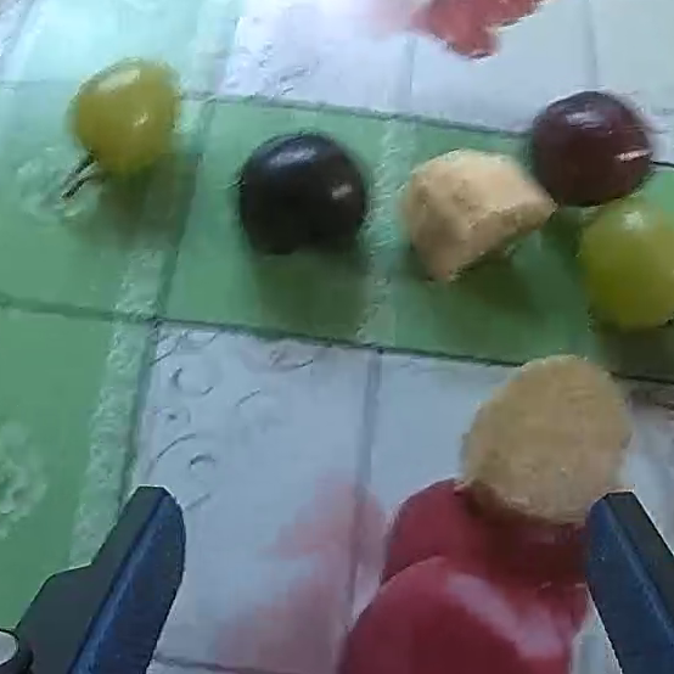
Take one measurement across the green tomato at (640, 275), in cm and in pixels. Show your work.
Physical span ≈ 2.7 cm
Edges: (626, 201), (651, 328)
Apparent span = sqrt((651 - 626)^2 + (328 - 201)^2) = 129 px
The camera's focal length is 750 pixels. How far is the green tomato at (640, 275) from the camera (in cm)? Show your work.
Depth = focal length * physical span / apparent span = 750 * 2.7 / 129 = 15.7 cm
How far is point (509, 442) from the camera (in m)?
0.140
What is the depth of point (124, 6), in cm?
18.2
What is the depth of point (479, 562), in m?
0.145
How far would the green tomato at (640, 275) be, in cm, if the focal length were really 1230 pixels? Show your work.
Depth = focal length * physical span / apparent span = 1230 * 2.7 / 129 = 25.7 cm
